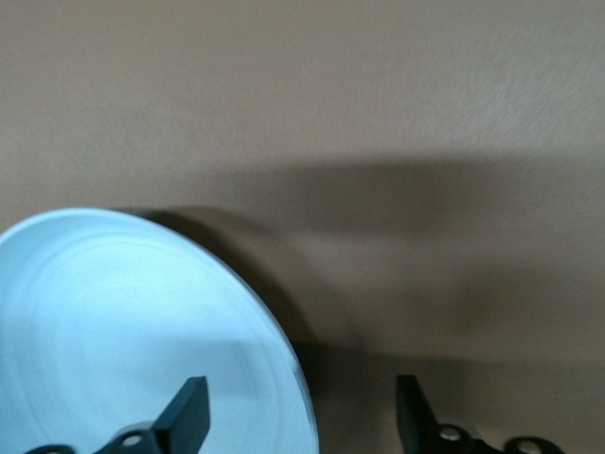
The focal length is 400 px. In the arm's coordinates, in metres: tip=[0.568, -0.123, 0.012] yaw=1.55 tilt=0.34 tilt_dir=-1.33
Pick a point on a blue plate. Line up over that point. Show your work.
Blue plate: at (132, 337)
Where the gripper would land: (304, 385)
Error right in the image ≈ -0.104 m
Error up in the image ≈ 0.002 m
Image right, in the arm's axes = (cos(yaw), sin(yaw)) = (cos(1.55), sin(1.55)) = (0.021, 1.000)
Image up, in the arm's axes = (-sin(yaw), cos(yaw)) = (-1.000, 0.021)
Move = error right * image right + error up * image up = -0.104 * (0.021, 1.000) + 0.002 * (-1.000, 0.021) = (-0.004, -0.104) m
Target = tip + move = (0.568, -0.123) + (-0.004, -0.104) = (0.564, -0.227) m
Distance to move = sqrt((-0.004)^2 + (-0.104)^2) = 0.104 m
Lined up already (within 0.02 m)? 0.104 >= 0.02, so no
